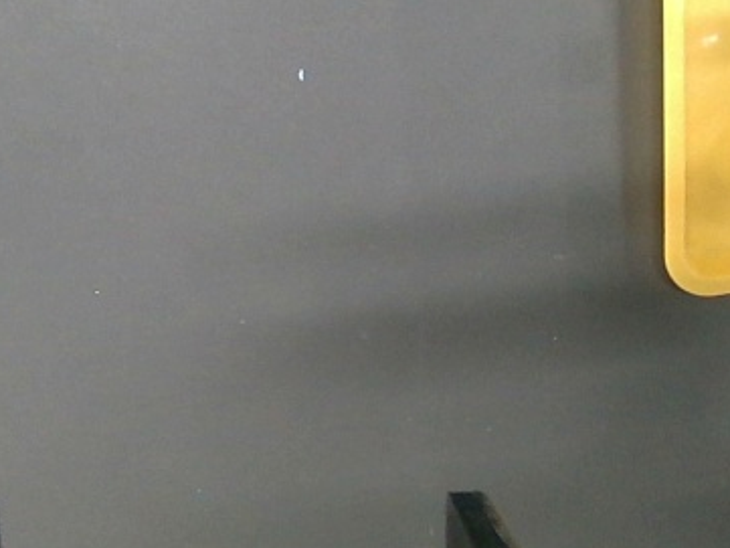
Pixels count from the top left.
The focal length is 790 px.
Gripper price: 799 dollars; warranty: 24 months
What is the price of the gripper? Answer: 799 dollars
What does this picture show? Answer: It shows a mostly bare dark grey surface with part of a yellow plastic tray-like object at the upper right and a dark gripper tip at the bottom edge.
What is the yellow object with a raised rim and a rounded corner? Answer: It looks like a plastic tray or shallow container.
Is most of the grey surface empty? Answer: Yes, most of the grey surface is empty.
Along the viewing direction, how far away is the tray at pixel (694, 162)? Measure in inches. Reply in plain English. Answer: Around 23.5 inches.
